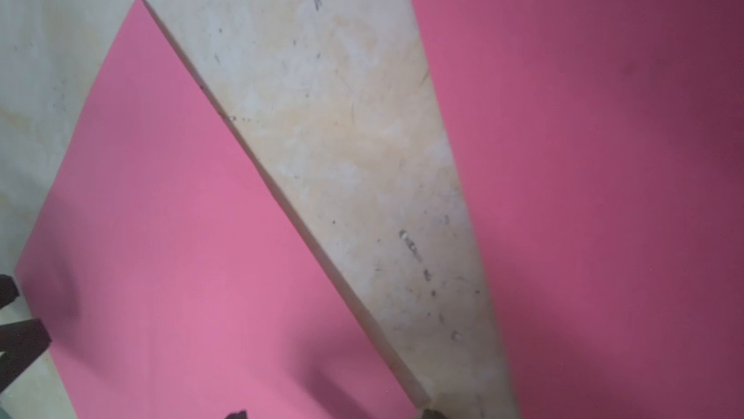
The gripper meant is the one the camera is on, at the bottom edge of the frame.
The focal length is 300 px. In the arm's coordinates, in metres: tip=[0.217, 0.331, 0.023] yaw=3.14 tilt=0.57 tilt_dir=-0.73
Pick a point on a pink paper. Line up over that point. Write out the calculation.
Pink paper: pixel (186, 301)
Where the gripper would land: (350, 401)
Gap right in the picture ≈ -0.076 m
Gap up in the picture ≈ 0.024 m
Picture right, in the arm's axes = (cos(yaw), sin(yaw)) = (cos(3.14), sin(3.14)) = (-1.000, 0.002)
Picture up, in the arm's axes = (-sin(yaw), cos(yaw)) = (-0.002, -1.000)
Move = gap right × picture right + gap up × picture up = -0.076 × (-1.000, 0.002) + 0.024 × (-0.002, -1.000) = (0.076, -0.024) m
Target = tip + move = (0.217, 0.331) + (0.076, -0.024) = (0.293, 0.307) m
Distance to move = √(0.076² + (-0.024)²) = 0.080 m
Already lined up (within 0.02 m)? 0.080 ≥ 0.02, so no
